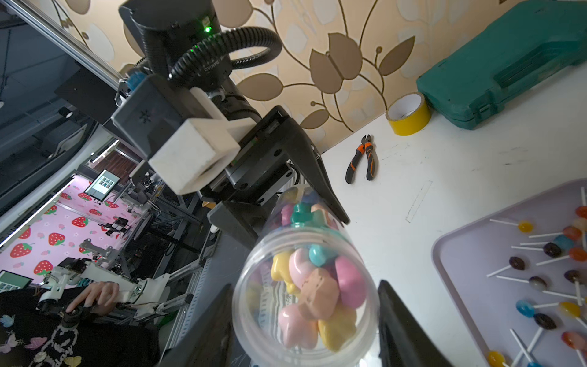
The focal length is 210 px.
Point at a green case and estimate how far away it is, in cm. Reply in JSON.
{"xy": [535, 41], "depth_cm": 34.7}
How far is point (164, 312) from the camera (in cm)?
82.3
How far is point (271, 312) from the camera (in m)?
0.10
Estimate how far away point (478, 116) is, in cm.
37.6
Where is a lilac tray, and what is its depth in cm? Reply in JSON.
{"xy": [471, 251], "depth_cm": 28.9}
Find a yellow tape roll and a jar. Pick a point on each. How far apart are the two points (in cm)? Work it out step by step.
Yellow tape roll: pixel (408, 125), depth: about 46.9 cm
Jar: pixel (306, 298), depth: about 9.5 cm
Gap across the image: about 29.8 cm
Depth gap = 46.9 - 9.5 = 37.4 cm
Total distance = sqrt(gap across the image^2 + depth gap^2) = sqrt(29.8^2 + 37.4^2) = 47.8 cm
